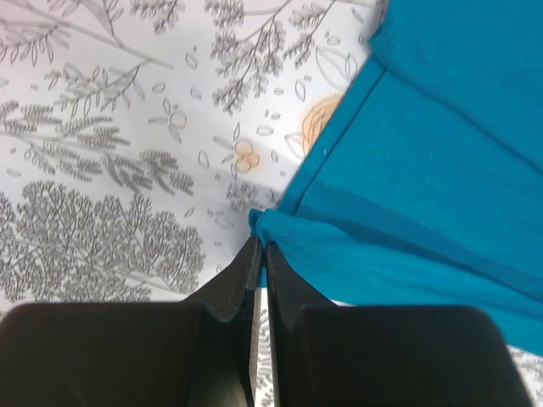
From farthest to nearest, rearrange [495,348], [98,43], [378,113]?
[378,113] → [98,43] → [495,348]

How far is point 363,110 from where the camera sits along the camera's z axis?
0.18 m

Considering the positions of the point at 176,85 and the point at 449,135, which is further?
the point at 449,135

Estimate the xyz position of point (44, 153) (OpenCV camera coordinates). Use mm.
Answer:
(-114, -27, 170)

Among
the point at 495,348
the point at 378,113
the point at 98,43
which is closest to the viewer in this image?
the point at 495,348

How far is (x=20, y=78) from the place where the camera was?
15.7 centimetres

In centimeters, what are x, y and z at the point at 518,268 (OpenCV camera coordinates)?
(16.6, 4.0, 21.5)

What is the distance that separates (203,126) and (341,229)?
97 millimetres

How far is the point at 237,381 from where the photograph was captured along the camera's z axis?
0.209 feet

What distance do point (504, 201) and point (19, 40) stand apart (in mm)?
274

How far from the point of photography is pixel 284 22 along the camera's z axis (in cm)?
16.0

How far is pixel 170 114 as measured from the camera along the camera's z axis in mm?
170

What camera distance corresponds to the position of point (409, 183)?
0.19 metres

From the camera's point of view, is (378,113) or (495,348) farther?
(378,113)

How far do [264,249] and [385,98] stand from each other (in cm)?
10.9

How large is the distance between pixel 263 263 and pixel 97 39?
13.1cm

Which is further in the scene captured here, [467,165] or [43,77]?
[467,165]

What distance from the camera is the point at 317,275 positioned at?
0.20m

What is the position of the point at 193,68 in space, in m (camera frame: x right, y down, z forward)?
(-0.035, -0.068, 0.163)

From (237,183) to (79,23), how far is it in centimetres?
10.6

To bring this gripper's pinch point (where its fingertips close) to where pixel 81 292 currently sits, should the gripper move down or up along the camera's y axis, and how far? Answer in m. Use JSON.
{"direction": "down", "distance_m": 0.034}

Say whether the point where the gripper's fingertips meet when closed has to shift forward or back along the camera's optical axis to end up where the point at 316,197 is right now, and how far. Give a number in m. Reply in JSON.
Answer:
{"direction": "forward", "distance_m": 0.042}

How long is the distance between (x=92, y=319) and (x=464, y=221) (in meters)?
0.22

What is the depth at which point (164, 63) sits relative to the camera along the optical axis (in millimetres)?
161

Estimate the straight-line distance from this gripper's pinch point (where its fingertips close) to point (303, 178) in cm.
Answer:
5.6

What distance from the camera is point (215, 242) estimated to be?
7.78 inches

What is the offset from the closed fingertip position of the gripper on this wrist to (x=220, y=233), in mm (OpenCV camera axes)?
(-25, -2, 46)
